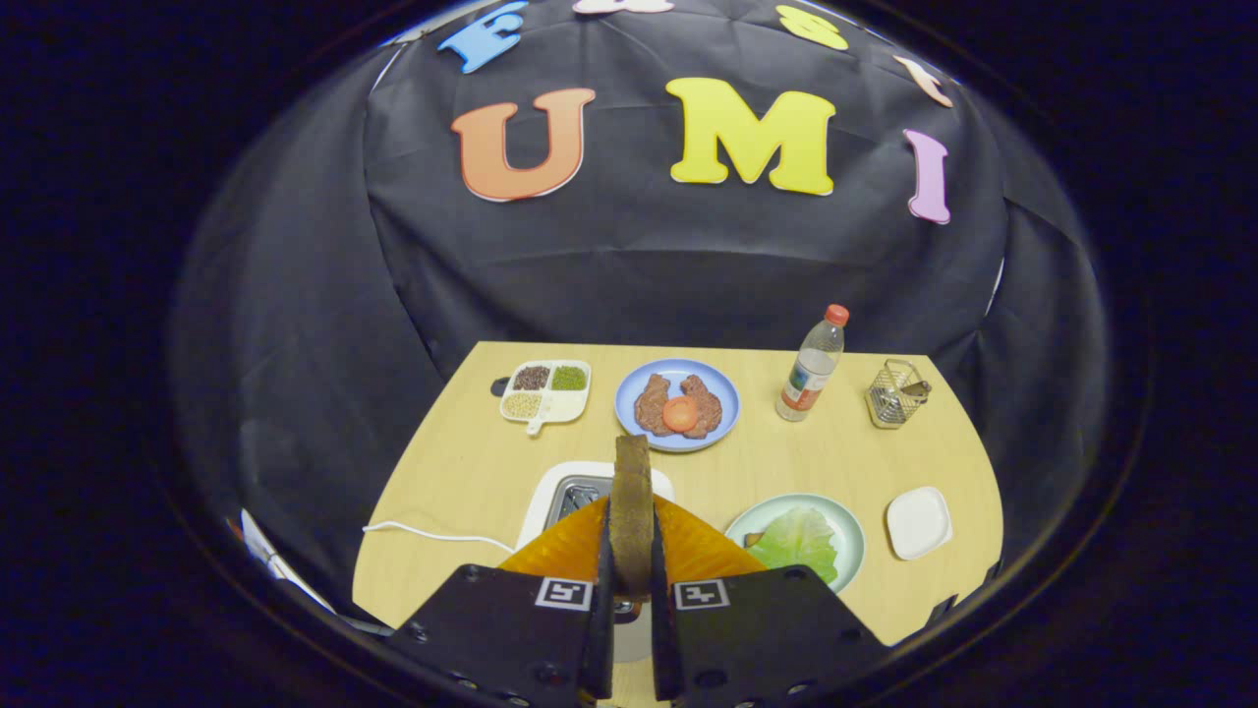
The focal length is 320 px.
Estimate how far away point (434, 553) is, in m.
0.273
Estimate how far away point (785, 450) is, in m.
0.434
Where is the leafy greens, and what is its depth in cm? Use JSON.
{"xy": [801, 542], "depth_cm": 28.3}
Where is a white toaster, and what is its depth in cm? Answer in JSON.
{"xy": [565, 492], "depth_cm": 23.8}
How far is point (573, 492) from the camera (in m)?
0.240
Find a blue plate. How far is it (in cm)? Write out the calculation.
Location: (629, 393)
Opposite edges: (614, 405), (740, 405)
Apparent size = 740 - 614 = 126 px
Actual size: about 20.4 cm
Depth = focal length * actual size / apparent size = 320 * 20.4 / 126 = 51.8 cm
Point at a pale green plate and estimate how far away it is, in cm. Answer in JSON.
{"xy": [843, 531], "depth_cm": 28.6}
